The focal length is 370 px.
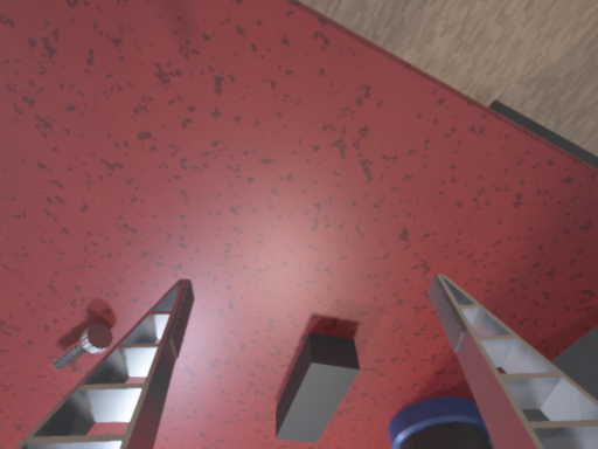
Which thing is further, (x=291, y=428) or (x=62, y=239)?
(x=291, y=428)

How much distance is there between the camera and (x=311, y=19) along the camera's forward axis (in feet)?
0.524

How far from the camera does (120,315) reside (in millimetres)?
255

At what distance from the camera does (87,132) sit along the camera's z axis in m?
0.184

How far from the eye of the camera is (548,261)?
24.2 centimetres

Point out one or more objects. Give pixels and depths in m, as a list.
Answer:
- block [315,387]: 0.266 m
- bolt [90,342]: 0.244 m

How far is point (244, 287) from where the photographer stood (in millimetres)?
245

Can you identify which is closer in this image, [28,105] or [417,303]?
[28,105]

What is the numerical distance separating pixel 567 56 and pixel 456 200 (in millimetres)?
1061

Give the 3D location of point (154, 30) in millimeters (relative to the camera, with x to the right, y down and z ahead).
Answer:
(-63, -84, 160)

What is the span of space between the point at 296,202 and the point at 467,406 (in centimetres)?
25.5

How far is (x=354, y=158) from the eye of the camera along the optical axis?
0.197 meters

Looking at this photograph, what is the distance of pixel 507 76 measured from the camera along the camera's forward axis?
98.8cm

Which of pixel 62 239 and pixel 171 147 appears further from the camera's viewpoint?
pixel 62 239

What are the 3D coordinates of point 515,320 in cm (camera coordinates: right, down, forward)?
(16.2, 7.2, 27.3)

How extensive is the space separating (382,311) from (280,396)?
127 millimetres

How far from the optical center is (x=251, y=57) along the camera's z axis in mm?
167

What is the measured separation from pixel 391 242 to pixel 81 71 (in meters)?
0.188
